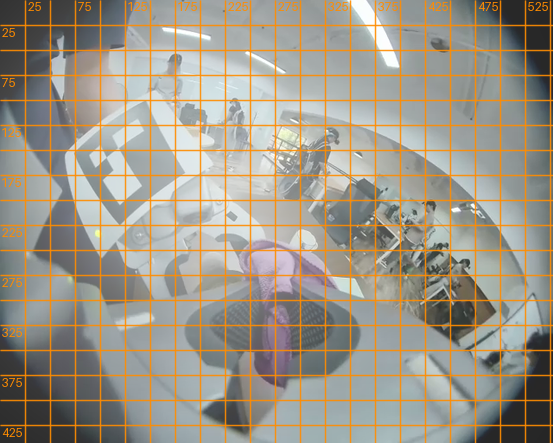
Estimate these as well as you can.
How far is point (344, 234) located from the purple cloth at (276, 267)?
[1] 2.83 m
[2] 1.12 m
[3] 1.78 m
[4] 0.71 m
3
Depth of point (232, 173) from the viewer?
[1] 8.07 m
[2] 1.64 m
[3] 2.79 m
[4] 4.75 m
3
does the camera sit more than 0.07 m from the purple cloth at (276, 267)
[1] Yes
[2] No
1
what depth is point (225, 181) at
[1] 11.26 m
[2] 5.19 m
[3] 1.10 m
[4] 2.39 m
4
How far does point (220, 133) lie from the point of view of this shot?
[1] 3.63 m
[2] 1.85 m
1
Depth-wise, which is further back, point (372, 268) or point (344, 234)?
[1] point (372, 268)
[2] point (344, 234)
1
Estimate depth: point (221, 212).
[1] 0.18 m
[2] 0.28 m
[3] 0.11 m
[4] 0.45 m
3
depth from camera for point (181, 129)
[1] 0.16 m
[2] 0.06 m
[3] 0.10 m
2
